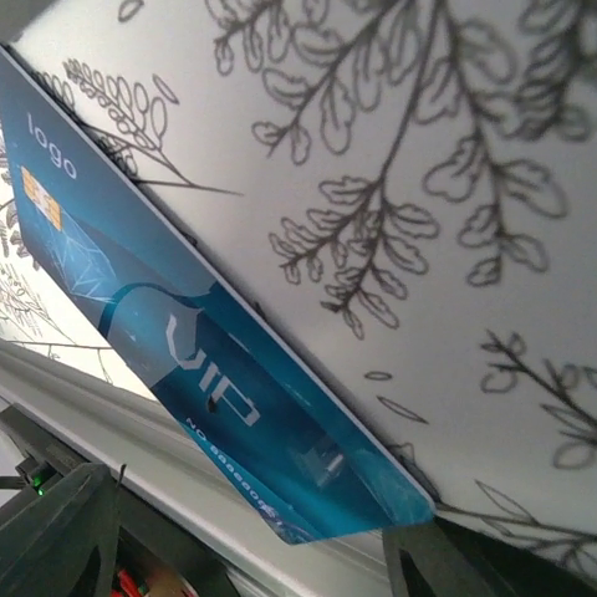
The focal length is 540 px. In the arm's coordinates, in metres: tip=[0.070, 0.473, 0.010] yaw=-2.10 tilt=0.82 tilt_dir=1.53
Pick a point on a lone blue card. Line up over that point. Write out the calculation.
Lone blue card: at (202, 361)
Where the gripper would land: (262, 487)
Gap right in the picture ≈ -0.013 m
Gap up in the picture ≈ 0.026 m
Picture right, in the arm's axes = (cos(yaw), sin(yaw)) = (cos(-2.10), sin(-2.10)) = (-0.505, -0.863)
Picture up, in the arm's axes = (-sin(yaw), cos(yaw)) = (0.863, -0.505)
Move = gap right * picture right + gap up * picture up = -0.013 * (-0.505, -0.863) + 0.026 * (0.863, -0.505) = (0.029, -0.002) m
Target = tip + move = (0.070, 0.473) + (0.029, -0.002) = (0.099, 0.471) m
Distance to move = sqrt(0.029^2 + (-0.002)^2) = 0.029 m
Lined up already (within 0.02 m)? 0.029 >= 0.02, so no
